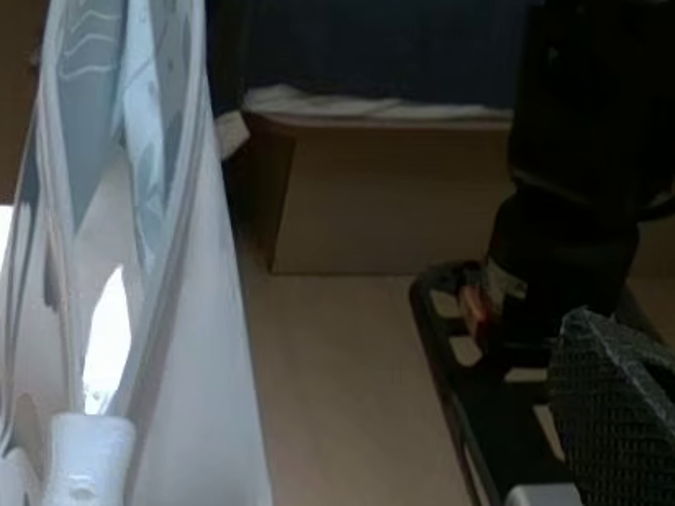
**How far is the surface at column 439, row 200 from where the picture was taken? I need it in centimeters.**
168.5cm

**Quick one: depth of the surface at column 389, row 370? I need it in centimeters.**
160.2cm

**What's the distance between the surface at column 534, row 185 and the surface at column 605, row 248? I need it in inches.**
2.4in

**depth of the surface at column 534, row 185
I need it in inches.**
26.6in

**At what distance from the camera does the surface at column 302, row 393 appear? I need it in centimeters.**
152.1cm

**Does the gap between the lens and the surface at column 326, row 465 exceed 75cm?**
yep

